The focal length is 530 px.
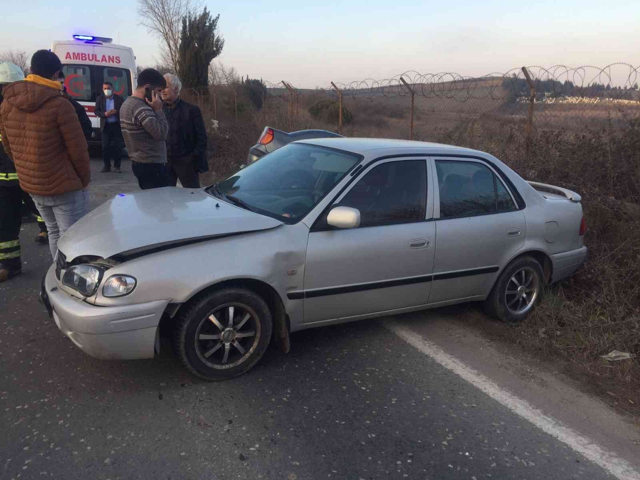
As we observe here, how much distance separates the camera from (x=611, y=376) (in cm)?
392

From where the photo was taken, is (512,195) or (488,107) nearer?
(512,195)

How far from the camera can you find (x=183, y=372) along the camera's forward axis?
3535 millimetres

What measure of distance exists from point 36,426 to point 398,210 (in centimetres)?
272

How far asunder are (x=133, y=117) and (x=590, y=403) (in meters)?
4.61

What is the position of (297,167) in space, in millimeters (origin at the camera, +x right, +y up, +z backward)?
(-189, 593, -4332)

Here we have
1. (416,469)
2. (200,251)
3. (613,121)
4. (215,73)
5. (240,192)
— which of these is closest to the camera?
(416,469)

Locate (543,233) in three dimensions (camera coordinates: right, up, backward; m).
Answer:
(1.98, 0.06, -4.68)

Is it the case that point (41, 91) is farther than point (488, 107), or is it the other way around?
point (488, 107)

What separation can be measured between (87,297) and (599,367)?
12.1 ft

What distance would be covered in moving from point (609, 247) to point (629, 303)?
92 cm

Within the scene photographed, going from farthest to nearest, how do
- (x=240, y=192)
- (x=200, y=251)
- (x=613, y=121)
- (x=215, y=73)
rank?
(x=215, y=73)
(x=613, y=121)
(x=240, y=192)
(x=200, y=251)

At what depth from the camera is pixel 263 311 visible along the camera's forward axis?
346 centimetres

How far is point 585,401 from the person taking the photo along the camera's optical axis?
3562mm

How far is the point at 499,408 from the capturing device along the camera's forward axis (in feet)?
11.0

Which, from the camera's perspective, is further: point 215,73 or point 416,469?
point 215,73

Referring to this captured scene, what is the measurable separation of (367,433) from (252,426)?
65cm

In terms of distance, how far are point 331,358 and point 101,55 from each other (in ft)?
39.6

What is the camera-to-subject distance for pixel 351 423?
121 inches

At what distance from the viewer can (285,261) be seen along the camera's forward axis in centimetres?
346

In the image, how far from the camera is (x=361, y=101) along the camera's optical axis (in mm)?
12008

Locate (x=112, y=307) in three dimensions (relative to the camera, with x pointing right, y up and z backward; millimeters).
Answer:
(-1189, -385, -3016)

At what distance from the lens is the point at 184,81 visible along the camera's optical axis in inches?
1043
